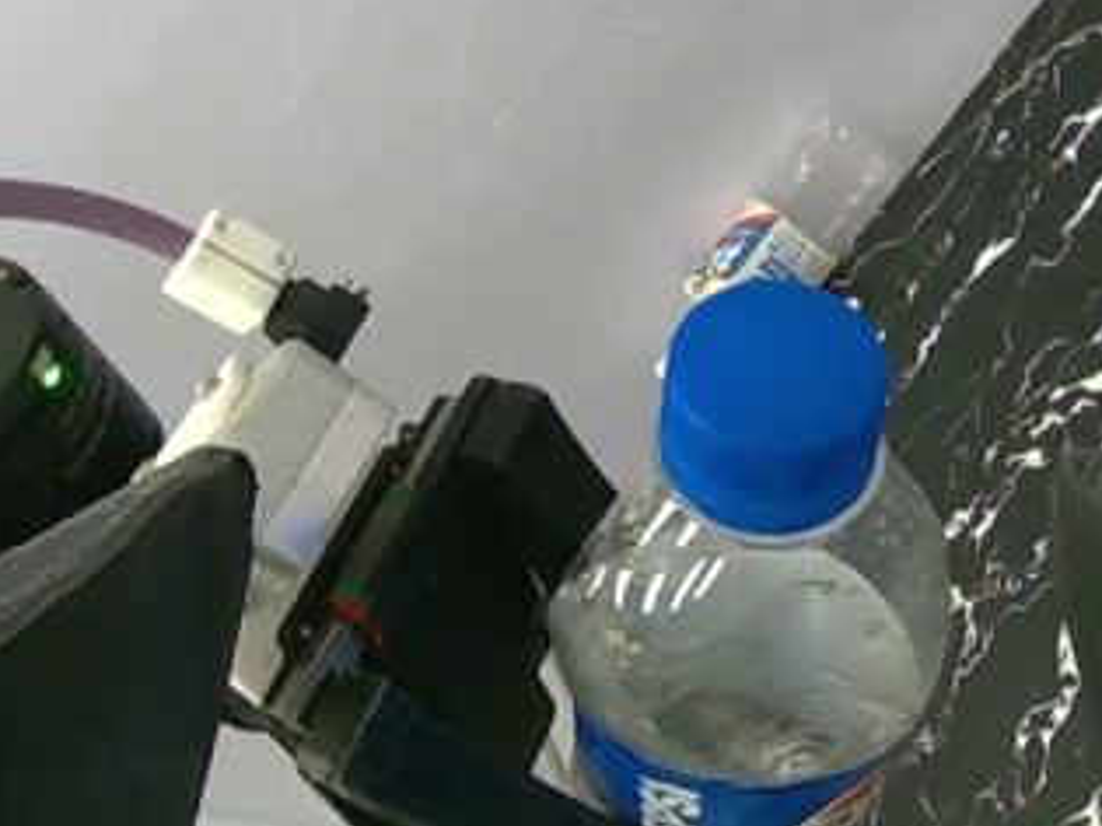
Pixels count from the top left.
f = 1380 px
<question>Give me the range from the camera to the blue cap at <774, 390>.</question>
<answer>17.5 cm.</answer>
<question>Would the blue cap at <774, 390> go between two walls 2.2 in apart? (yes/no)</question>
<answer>Yes.</answer>
